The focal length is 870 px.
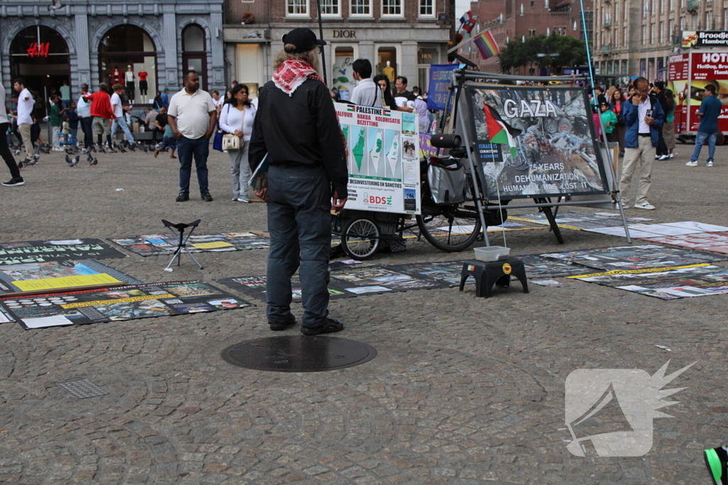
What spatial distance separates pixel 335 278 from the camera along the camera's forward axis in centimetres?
752

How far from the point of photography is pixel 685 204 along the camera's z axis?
1266cm

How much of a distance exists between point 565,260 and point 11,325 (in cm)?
500

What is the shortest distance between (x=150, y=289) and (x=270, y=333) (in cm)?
165

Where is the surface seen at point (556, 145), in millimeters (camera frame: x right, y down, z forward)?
(2054, -1033, 9250)

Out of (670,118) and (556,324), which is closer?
(556,324)

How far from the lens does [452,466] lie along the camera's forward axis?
359 cm

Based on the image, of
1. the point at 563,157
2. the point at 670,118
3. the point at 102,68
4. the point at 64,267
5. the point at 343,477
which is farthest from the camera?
the point at 102,68

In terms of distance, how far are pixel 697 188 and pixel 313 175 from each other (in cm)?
1105

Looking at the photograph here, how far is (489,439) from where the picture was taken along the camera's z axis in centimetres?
387

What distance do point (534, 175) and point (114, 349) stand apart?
5254 millimetres

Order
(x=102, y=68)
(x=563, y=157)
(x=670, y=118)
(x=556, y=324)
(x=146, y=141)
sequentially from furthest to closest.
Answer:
(x=102, y=68), (x=146, y=141), (x=670, y=118), (x=563, y=157), (x=556, y=324)

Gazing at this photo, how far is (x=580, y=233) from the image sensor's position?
33.1 ft

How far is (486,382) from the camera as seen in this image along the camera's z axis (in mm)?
4641

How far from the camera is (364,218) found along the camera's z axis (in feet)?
27.8

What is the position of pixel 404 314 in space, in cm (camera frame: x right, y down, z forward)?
(29, 51, 618)

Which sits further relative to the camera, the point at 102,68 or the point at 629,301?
the point at 102,68

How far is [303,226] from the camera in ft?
18.4

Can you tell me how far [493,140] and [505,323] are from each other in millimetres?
3325

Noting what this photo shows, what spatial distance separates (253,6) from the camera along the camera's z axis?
145 ft

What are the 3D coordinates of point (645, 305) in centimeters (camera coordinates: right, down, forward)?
(209, 47, 641)

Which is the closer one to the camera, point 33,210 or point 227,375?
point 227,375

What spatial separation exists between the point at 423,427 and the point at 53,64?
41549 mm
